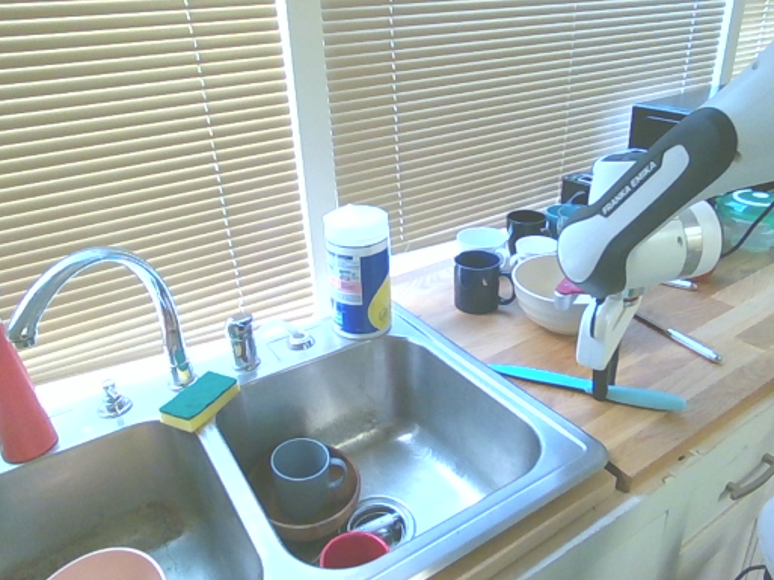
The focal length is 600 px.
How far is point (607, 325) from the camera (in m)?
0.729
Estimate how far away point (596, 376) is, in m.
0.838
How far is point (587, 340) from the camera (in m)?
0.742
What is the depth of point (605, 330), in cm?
72.9
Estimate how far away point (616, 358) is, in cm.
84.6
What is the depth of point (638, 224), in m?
0.566
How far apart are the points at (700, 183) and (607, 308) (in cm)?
27.3
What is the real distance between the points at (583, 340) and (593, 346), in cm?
1.4
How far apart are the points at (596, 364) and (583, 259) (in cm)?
18.0
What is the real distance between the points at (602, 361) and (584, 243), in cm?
19.0
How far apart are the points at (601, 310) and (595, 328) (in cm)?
2.6
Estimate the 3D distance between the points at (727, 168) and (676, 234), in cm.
15.3
